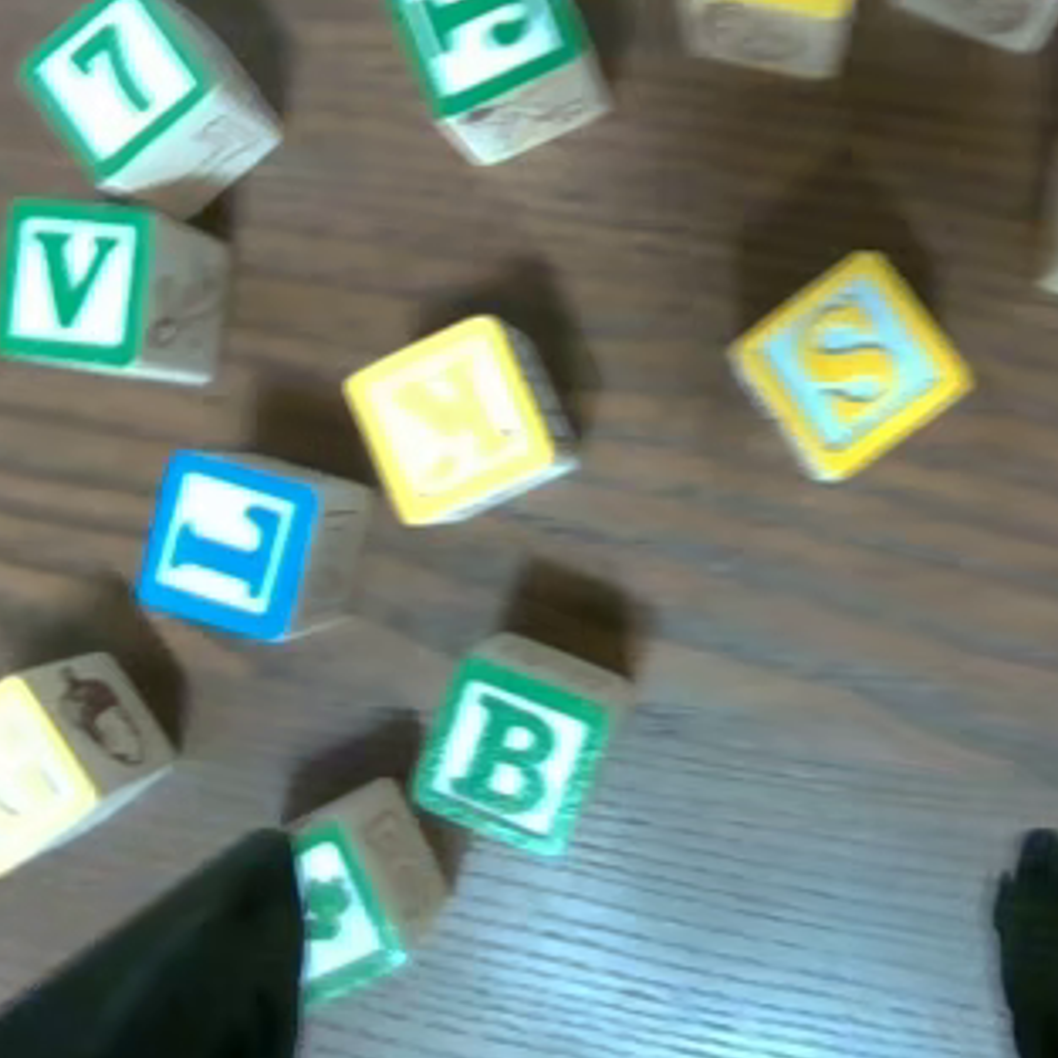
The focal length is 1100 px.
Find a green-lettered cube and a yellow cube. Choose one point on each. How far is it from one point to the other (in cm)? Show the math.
Green-lettered cube: pixel (113, 278), depth ≈ 20.6 cm
Yellow cube: pixel (850, 366), depth ≈ 19.1 cm
Difference in the image plane ≈ 13.7 cm
Depth difference = 20.6 - 19.1 = 1.5 cm
Distance = sqrt(difference in the image plane^2 + depth difference^2) = sqrt(13.7^2 + 1.5^2) = 13.8 cm
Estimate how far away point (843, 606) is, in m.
0.22
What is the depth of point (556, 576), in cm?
22.8
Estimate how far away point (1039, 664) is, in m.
0.22
